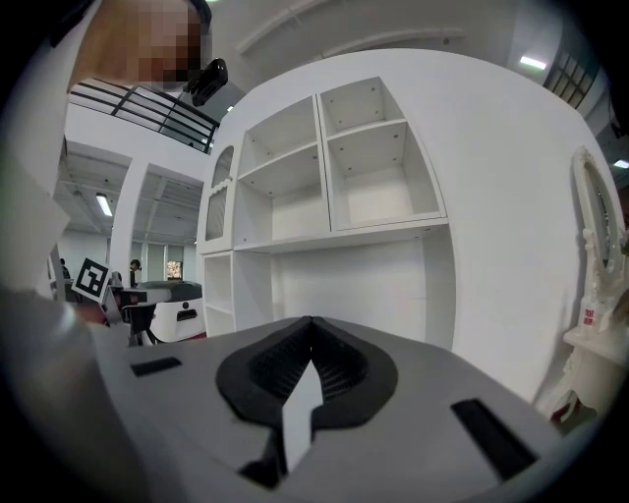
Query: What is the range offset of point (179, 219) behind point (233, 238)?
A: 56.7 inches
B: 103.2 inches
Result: B
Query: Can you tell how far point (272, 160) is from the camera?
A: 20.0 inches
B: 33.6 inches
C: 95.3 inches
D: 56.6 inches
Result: A
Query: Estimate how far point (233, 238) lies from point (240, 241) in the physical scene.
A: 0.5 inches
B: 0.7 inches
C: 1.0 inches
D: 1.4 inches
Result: D
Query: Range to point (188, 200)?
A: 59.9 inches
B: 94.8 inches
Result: B
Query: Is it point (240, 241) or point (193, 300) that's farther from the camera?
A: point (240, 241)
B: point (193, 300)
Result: B
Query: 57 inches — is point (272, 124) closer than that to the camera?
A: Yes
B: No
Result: A
